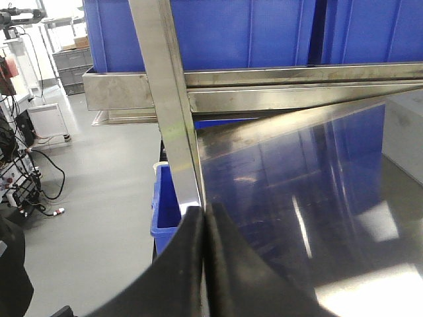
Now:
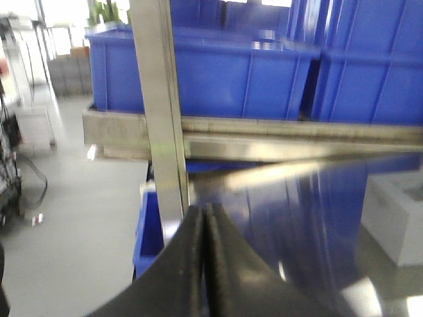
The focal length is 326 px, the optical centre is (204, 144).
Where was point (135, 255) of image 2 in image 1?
[152, 224]
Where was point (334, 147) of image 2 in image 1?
[348, 90]
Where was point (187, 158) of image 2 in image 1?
[194, 115]
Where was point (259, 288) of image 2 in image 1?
on the gripper
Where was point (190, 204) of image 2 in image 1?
[199, 155]
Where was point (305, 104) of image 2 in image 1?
[314, 51]
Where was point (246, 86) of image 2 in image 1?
[249, 34]
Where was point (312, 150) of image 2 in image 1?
[325, 95]
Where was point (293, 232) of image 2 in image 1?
[309, 169]
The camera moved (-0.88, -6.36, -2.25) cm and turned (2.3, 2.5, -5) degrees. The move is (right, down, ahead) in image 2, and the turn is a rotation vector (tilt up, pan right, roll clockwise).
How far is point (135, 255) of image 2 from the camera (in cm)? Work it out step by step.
Same point in image 1: (152, 224)
Lens distortion: small
Without the rotation = (152, 224) rotated by (-2.3, -2.5, 5) degrees = (129, 233)
Shift in y = 233 - 255 = -22 px
Pixels from centre = 233 - 144 = 89 px
Depth = (focal length · move down - pixels from centre · move ahead) / shift = (326 · (-6.36) - 89 · (-2.25)) / (-22) = (-2073.36 - (-200.25)) / (-22) = -1873.11 / (-22) = 85.1 cm
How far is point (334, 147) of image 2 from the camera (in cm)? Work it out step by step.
Same point in image 1: (348, 90)
Lens distortion: small
Without the rotation = (348, 90) rotated by (-2.3, -2.5, 5) degrees = (334, 116)
Shift in y = 116 - 147 = -31 px
Pixels from centre = 116 - 144 = -28 px
Depth = (focal length · move down - pixels from centre · move ahead) / shift = (326 · (-6.36) - (-28) · (-2.25)) / (-31) = (-2073.36 - 63) / (-31) = -2136.36 / (-31) = 68.9 cm
